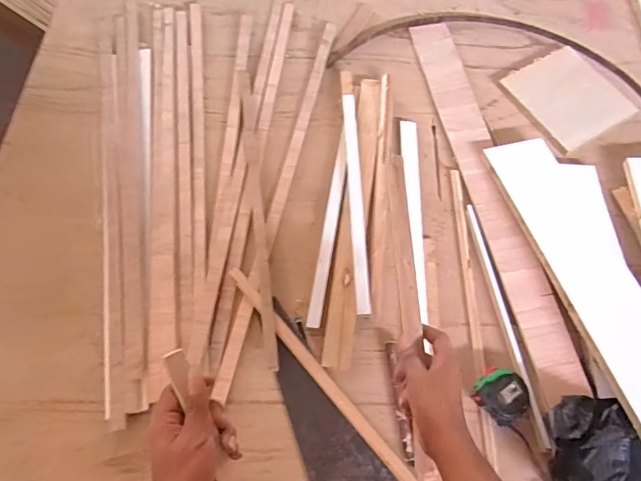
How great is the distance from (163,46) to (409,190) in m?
0.58

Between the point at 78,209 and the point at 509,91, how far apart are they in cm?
83.0

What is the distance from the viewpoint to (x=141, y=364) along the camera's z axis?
27.27 inches

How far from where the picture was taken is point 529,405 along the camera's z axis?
0.66 m

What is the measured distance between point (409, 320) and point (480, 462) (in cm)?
17.9

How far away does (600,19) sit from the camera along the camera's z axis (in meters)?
0.98

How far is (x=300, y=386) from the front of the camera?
2.239ft

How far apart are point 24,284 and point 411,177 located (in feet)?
2.15

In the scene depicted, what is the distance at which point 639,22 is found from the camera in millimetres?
964

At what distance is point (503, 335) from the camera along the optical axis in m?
0.70

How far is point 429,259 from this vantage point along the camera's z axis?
77.1 centimetres

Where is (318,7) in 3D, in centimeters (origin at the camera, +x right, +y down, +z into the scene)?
(-0.4, -51.0, 101.4)

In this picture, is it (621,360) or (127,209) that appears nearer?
(621,360)

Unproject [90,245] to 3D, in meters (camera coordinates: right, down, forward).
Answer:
(-0.374, 0.008, 0.775)

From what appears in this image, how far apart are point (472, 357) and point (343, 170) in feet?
1.24

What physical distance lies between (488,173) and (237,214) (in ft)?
1.47

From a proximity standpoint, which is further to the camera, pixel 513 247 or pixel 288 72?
pixel 288 72

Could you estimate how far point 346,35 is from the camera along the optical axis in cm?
98.1

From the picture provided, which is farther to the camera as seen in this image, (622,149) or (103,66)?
(103,66)

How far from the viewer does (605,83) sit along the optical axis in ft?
2.95

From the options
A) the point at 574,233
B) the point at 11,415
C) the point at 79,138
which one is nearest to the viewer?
the point at 11,415

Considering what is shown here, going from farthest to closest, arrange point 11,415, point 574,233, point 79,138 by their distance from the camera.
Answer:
1. point 79,138
2. point 574,233
3. point 11,415

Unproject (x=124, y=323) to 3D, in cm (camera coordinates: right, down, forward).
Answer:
(-29.5, 12.6, 71.7)
